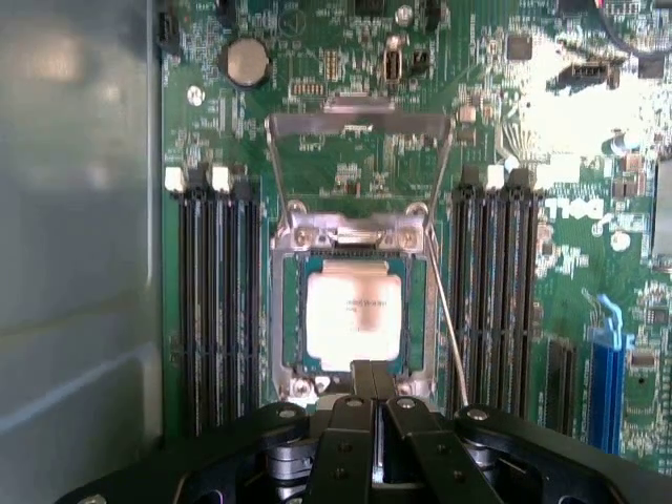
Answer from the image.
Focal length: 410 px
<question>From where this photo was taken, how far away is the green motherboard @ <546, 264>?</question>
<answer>The depth is 7.4 in.</answer>
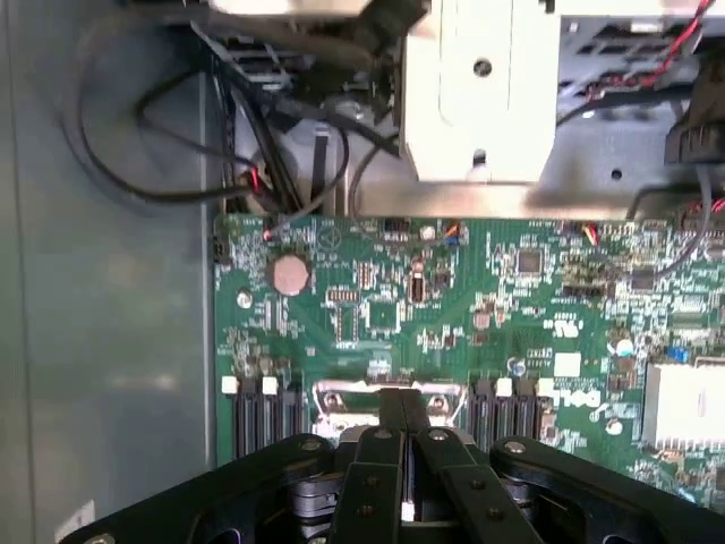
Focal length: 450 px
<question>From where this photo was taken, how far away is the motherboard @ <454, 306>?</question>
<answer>The depth is 9.0 in.</answer>
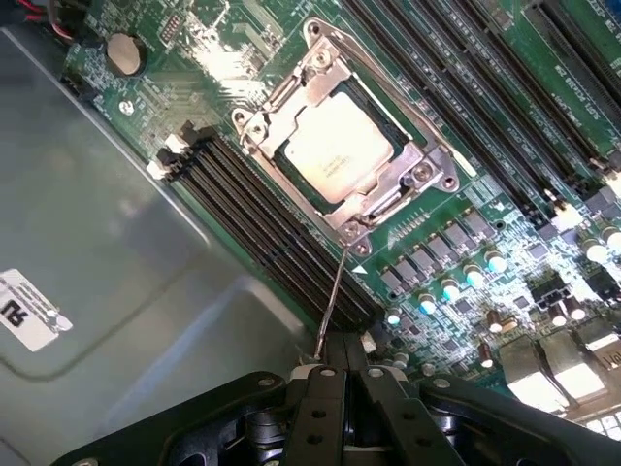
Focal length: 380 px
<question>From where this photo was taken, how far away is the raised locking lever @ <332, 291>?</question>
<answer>The depth is 8.5 in.</answer>
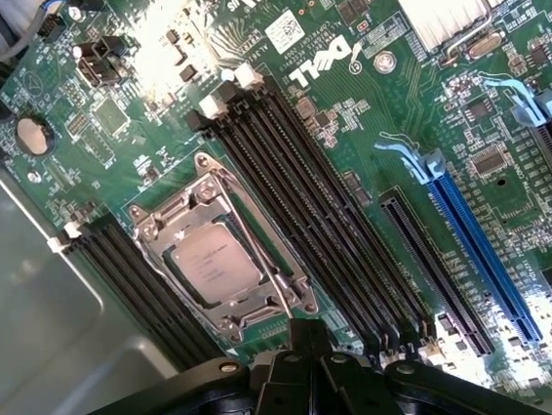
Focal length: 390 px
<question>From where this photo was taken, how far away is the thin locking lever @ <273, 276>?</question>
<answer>The depth is 7.6 in.</answer>
